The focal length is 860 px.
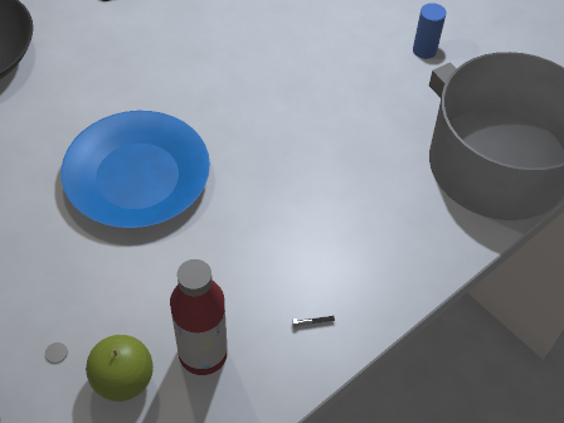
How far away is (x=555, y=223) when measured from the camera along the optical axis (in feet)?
4.983

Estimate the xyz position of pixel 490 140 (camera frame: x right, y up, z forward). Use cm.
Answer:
(24.8, 8.4, 103.8)

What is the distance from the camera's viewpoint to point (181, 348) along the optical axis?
82.3 centimetres

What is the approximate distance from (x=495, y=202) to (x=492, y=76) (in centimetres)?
16.3

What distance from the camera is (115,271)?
92.4 cm

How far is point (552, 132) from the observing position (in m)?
1.045

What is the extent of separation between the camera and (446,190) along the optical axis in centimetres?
99.2

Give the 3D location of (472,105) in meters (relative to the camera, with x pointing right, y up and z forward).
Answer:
(0.230, 0.128, 1.054)

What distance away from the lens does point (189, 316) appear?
0.764 m

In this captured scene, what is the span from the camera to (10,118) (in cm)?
104.3

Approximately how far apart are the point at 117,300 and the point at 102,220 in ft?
0.301

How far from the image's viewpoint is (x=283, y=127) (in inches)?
41.18
